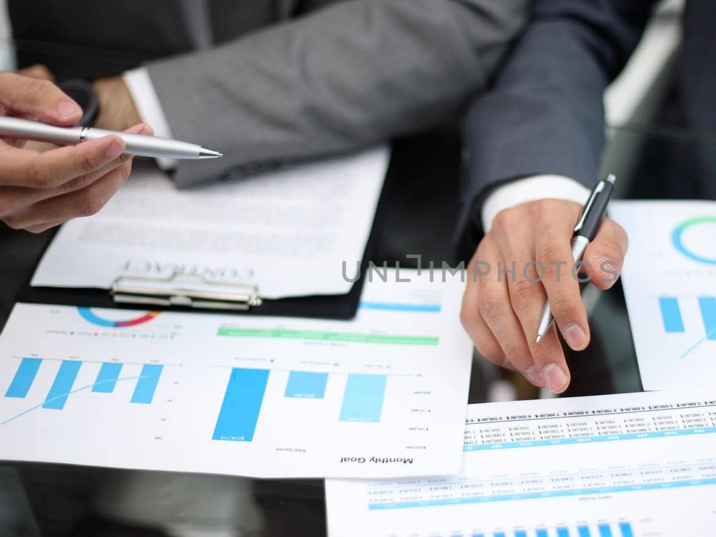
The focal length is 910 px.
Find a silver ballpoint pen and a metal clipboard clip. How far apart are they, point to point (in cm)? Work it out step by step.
Silver ballpoint pen: pixel (582, 235), depth ~ 56.2 cm
Metal clipboard clip: pixel (184, 292), depth ~ 58.8 cm
Difference in the image plane ~ 25.7 cm
Depth difference = 58.8 - 56.2 = 2.6 cm
Distance = sqrt(difference in the image plane**2 + depth difference**2) = sqrt(25.7**2 + 2.6**2) = 25.8 cm
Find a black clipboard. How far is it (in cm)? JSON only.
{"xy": [262, 309], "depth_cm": 59.0}
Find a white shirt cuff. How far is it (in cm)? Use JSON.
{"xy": [532, 194], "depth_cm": 62.5}
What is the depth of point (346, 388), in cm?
54.3
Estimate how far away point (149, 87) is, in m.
0.676
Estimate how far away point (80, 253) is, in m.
0.620
